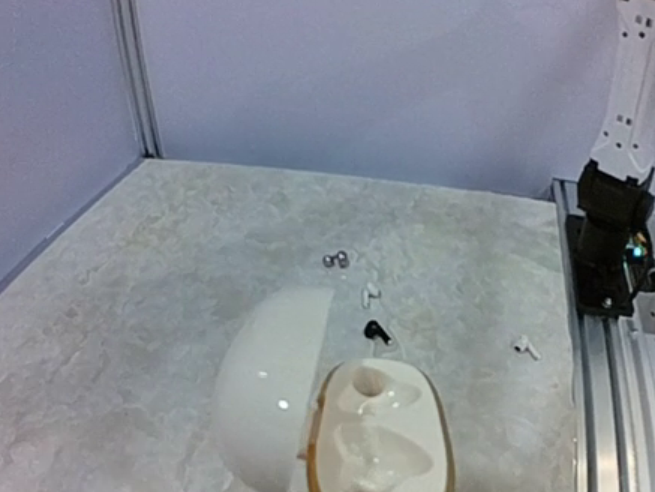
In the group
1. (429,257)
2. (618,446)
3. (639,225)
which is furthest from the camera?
(429,257)

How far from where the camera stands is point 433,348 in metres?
0.491

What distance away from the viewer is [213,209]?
28.80 inches

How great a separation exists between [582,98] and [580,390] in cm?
45.1

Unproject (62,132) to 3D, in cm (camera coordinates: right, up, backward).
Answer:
(-42.1, 18.0, -72.5)

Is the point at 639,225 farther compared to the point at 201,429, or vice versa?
the point at 639,225

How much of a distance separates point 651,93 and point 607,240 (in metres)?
0.193

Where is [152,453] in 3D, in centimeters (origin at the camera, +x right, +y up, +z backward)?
(-15.7, -17.9, -40.6)

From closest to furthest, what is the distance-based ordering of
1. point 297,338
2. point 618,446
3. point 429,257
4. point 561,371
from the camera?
point 297,338, point 618,446, point 561,371, point 429,257

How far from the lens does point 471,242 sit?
0.634 metres

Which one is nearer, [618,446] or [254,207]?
[618,446]

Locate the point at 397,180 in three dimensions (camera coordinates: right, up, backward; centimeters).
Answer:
(11.7, 10.9, -84.2)

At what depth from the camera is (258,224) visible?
69.0 cm

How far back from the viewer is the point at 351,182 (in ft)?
2.544

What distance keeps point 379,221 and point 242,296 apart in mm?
219

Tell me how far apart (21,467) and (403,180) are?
689mm

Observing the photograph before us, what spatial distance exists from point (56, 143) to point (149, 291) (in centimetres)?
33.1

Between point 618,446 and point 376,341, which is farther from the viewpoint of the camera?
point 376,341

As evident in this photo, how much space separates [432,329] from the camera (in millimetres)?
513

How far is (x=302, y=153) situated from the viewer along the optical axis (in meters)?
0.876

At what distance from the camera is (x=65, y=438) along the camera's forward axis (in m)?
0.417

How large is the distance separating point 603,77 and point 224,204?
1.927ft

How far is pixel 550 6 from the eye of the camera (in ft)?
2.002
